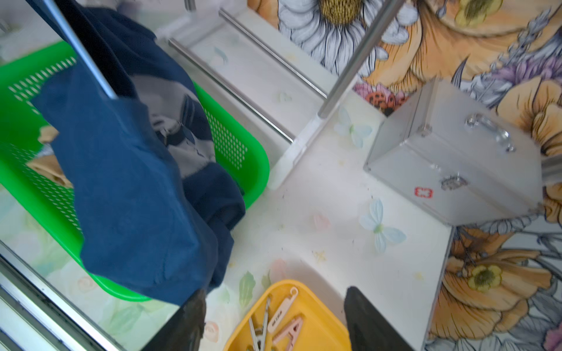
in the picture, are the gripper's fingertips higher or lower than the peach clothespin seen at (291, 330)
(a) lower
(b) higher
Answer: (b) higher
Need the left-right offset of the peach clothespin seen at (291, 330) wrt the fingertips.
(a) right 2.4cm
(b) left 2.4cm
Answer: (a) right 2.4cm
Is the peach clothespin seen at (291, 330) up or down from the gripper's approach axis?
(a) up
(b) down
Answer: (b) down
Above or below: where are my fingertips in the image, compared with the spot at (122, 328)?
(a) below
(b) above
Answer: (b) above
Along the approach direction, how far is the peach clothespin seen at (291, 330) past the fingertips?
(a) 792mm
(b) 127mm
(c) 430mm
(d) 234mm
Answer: (b) 127mm
